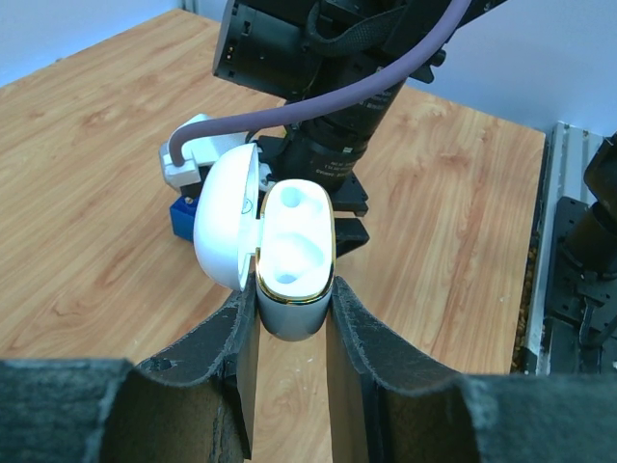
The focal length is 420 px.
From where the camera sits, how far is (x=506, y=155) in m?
0.602

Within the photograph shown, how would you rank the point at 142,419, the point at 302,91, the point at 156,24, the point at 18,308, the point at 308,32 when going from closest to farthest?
the point at 142,419 < the point at 308,32 < the point at 302,91 < the point at 18,308 < the point at 156,24

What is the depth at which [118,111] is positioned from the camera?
55.4 cm

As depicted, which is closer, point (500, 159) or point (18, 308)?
point (18, 308)

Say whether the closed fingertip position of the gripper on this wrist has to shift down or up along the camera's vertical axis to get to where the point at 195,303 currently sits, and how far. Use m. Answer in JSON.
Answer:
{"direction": "down", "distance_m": 0.046}

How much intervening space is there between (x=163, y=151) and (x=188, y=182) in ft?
0.119

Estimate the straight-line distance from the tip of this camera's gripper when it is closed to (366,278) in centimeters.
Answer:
27.9

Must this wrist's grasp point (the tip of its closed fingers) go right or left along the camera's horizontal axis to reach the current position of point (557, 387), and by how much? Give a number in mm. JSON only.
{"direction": "right", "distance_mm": 25}

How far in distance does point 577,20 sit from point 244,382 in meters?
0.713

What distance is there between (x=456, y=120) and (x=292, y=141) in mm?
437

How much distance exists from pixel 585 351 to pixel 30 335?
493mm

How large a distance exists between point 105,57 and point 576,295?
71.7 centimetres

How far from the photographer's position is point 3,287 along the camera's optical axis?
0.359m

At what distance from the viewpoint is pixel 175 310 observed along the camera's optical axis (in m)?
0.368

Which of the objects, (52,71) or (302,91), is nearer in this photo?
(302,91)

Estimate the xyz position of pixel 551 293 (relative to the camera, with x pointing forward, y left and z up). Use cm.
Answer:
(42.8, -24.8, -6.4)

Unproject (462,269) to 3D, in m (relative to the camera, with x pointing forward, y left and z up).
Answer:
(0.444, -0.162, -0.040)

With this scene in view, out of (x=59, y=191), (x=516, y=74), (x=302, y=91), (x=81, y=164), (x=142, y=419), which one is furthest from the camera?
(x=516, y=74)

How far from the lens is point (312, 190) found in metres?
0.139

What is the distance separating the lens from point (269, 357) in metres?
0.349

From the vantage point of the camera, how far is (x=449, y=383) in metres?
0.040

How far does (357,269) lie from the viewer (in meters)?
0.425

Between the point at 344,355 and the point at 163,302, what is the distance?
1.033ft

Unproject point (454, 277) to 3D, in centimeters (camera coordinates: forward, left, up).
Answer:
(43.4, -15.1, -4.8)

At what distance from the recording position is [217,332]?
93mm

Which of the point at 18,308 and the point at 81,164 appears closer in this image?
the point at 18,308

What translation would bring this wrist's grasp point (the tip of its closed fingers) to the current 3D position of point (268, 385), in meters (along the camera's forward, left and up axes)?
(0.184, 0.028, -0.105)
